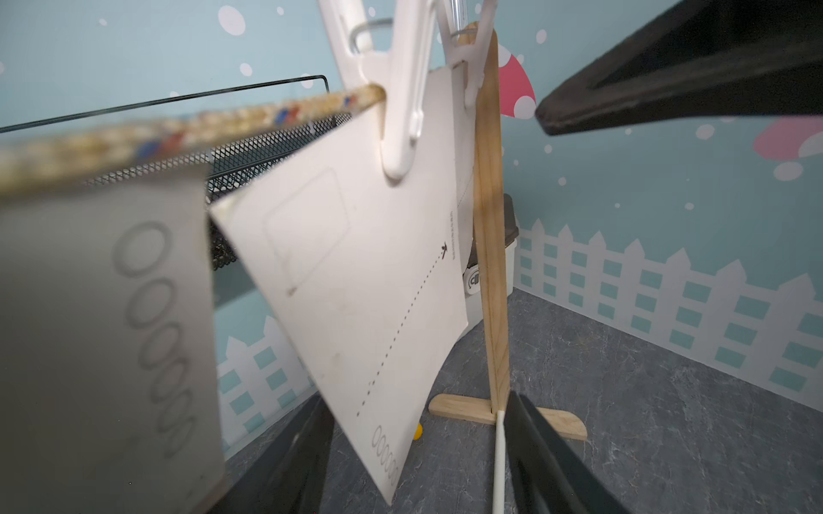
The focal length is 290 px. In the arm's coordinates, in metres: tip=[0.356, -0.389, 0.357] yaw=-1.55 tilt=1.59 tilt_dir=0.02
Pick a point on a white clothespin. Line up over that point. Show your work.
White clothespin: at (395, 68)
Spot straight below the gripper: below the picture
Error right in the picture ≈ 0.010 m
Error up in the picture ≈ 0.022 m
Picture right, in the arm's axes = (cos(yaw), sin(yaw)) = (cos(-1.55), sin(-1.55)) = (0.021, -1.000)
Picture up, in the arm's axes = (-sin(yaw), cos(yaw)) = (1.000, 0.021)
Move = error right · picture right + error up · picture up = 0.010 · (0.021, -1.000) + 0.022 · (1.000, 0.021) = (0.022, -0.010) m
Target = tip + move = (0.356, -0.389) + (0.022, -0.010) = (0.378, -0.399) m
Length of the move = √(0.022² + (-0.010)²) = 0.024 m
Lined up already (within 0.02 m)? 0.024 ≥ 0.02, so no
